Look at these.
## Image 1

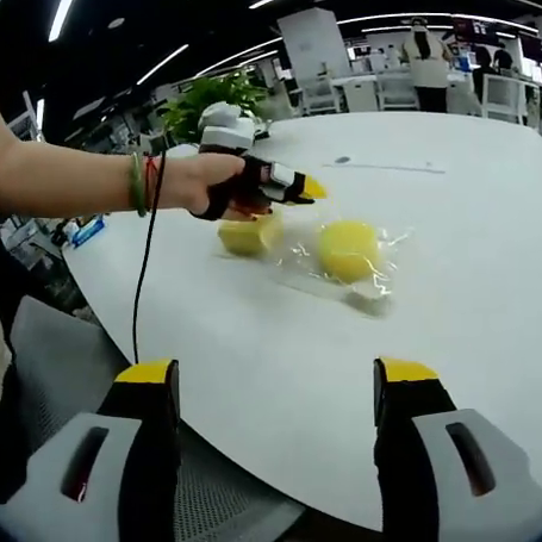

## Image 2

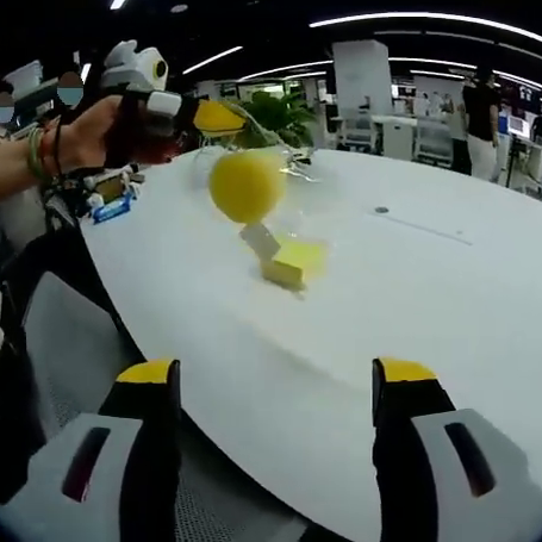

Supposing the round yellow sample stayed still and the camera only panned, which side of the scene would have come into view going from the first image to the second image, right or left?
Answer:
Right
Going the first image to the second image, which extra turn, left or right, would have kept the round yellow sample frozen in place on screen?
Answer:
Left
